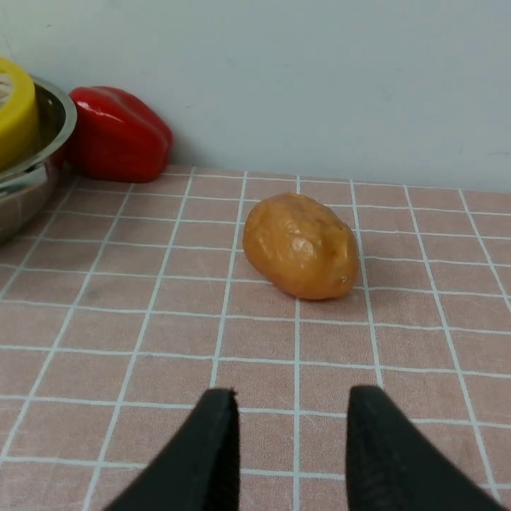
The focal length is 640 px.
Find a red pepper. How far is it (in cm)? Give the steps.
Pixel: (119, 144)
Edges: (118, 181), (122, 90)
Apparent size = sqrt((122 - 118)^2 + (181 - 90)^2) = 91 px
Actual size ≈ 7.7 cm
Distance = focal length * actual size / apparent size = 640 * 7.7 / 91 = 54.2 cm
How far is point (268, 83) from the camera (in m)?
0.556
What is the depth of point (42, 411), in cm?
34.5
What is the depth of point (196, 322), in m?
0.411
